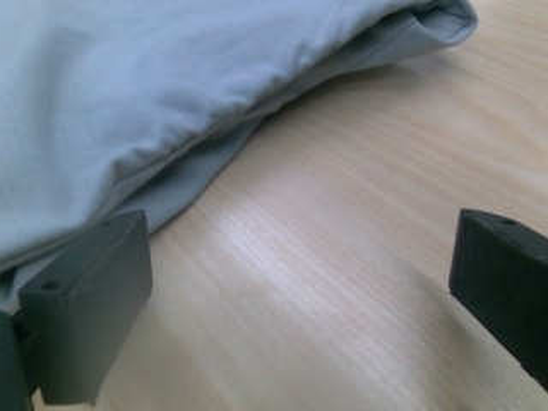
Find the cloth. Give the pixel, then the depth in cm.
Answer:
(76, 110), 12.4 cm

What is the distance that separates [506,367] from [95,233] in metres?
0.108

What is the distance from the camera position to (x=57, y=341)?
0.060 metres

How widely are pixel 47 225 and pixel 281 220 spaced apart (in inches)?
2.76

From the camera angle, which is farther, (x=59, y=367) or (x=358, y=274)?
(x=358, y=274)

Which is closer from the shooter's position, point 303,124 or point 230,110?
point 230,110

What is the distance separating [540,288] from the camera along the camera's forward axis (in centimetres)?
6.7

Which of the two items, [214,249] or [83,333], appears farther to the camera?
[214,249]

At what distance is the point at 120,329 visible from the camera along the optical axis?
77 millimetres

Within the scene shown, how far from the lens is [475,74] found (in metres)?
0.162

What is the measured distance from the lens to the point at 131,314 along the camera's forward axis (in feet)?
0.270

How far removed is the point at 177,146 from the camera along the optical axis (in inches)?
4.67

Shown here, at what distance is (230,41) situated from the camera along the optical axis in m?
0.136

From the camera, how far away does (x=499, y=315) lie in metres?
0.077

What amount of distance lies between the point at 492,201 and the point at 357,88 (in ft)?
0.235

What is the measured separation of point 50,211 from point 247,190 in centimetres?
6.3

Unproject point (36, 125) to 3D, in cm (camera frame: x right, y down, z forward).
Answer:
(-7.5, -2.5, 11.6)

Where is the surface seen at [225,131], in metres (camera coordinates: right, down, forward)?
(-0.019, -0.028, 0.141)
